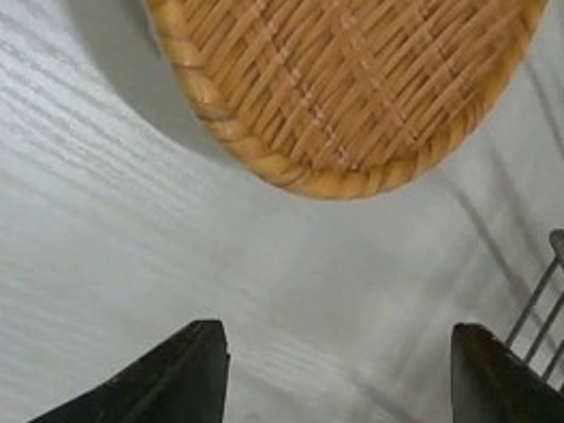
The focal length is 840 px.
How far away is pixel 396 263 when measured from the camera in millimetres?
317

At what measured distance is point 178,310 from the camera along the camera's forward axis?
0.245 meters

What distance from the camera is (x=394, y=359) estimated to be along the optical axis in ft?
1.114

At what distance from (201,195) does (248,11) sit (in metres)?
0.055

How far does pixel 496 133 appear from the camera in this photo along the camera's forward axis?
0.337 metres

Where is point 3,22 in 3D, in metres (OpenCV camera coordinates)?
(-0.058, -0.039, 0.184)

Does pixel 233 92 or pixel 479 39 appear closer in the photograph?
pixel 233 92

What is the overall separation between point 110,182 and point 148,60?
0.032 metres

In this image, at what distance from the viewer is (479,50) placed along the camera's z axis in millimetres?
277

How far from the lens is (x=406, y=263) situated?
32.2 cm

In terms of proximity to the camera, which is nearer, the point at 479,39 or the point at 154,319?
the point at 154,319

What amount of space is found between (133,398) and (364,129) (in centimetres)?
15.9

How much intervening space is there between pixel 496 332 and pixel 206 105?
0.250m

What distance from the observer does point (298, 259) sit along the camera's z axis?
0.275 m

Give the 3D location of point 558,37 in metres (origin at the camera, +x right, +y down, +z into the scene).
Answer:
(0.118, -0.074, 0.348)

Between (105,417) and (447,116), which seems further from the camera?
(447,116)

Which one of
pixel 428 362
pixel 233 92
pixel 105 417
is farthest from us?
pixel 428 362

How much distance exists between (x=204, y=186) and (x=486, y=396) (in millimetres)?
146

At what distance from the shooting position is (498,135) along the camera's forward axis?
1.114ft

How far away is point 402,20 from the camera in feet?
0.835

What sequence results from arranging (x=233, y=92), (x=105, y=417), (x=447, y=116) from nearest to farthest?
(x=105, y=417)
(x=233, y=92)
(x=447, y=116)

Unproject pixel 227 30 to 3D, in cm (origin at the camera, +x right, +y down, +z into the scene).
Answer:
(-1.2, -4.3, 20.5)

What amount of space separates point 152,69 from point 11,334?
73mm
